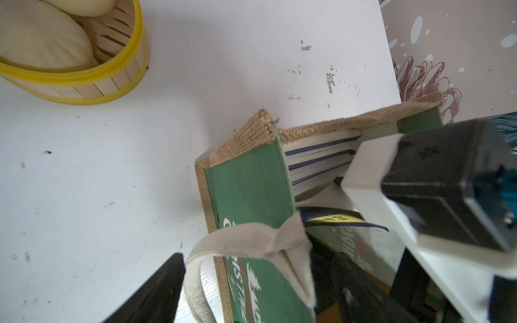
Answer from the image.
Query: Given the gripper's current pointing direction, how far ahead of the fingertips is the yellow steamer basket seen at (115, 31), in mm? Reply in plain English.
Result: The forward offset of the yellow steamer basket from the gripper's fingertips along the gripper's pointing direction is 207mm.
Query: what's the in-plane offset to the yellow steamer basket from the tool tip's line
[mm] Reply in plain English.
Result: For a straight-on approach to the yellow steamer basket, shift the end effector 177mm left and 118mm up.
